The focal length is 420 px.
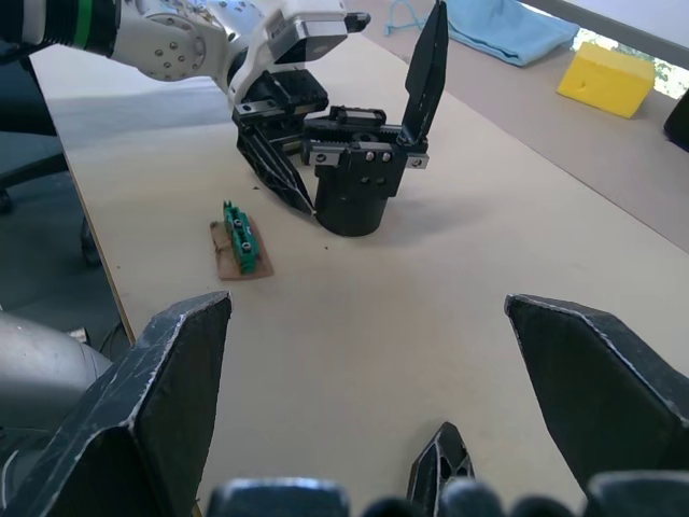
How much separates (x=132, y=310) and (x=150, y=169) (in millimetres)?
121

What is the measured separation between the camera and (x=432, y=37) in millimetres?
212

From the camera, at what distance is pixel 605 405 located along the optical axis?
2.74 inches

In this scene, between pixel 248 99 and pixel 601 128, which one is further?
pixel 601 128

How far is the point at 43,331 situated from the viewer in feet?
1.19

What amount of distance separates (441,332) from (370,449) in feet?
0.25

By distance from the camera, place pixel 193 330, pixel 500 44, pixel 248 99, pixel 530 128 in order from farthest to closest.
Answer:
pixel 500 44, pixel 530 128, pixel 248 99, pixel 193 330

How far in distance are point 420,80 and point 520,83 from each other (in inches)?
14.28

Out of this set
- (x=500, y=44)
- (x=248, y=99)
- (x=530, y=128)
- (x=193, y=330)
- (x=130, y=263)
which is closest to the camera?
(x=193, y=330)

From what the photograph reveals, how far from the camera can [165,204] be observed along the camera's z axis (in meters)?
0.27

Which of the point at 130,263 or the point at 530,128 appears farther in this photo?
the point at 530,128

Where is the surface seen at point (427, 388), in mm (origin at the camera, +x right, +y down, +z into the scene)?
(40, 63, 202)

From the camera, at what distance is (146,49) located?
0.29m

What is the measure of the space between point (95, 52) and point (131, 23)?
3.3 cm

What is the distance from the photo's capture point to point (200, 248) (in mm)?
246

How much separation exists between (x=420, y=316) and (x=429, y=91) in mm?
122

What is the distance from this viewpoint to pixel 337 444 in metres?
0.18

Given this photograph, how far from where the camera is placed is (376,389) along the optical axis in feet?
0.65

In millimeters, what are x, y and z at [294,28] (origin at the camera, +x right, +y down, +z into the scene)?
(-29, -133, 244)

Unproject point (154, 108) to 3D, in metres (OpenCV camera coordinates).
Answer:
(-0.158, -0.123, 0.346)

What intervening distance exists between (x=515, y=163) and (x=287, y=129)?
0.21 metres

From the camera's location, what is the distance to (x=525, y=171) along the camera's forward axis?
368 mm

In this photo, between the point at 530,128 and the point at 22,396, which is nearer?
the point at 22,396
